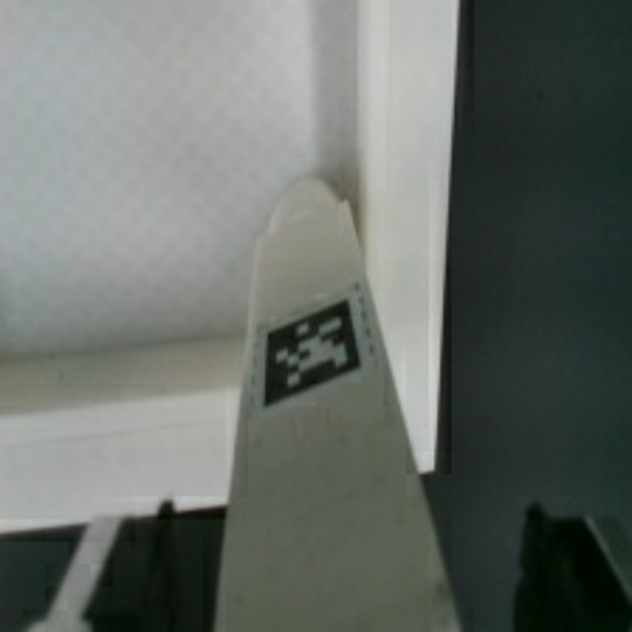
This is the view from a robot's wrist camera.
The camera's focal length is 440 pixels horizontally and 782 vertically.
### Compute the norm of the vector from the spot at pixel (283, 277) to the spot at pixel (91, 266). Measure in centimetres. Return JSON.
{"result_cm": 9.0}

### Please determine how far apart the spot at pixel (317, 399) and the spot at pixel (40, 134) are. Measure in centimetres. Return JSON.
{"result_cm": 12.9}

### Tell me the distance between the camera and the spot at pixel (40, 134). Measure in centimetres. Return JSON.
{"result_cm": 16.0}

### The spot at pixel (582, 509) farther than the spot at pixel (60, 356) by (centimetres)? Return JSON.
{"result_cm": 4.3}

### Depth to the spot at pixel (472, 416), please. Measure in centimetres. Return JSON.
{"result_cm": 20.2}

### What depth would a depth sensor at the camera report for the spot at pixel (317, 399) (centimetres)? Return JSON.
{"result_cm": 9.1}

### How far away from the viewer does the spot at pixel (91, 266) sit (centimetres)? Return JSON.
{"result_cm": 17.2}

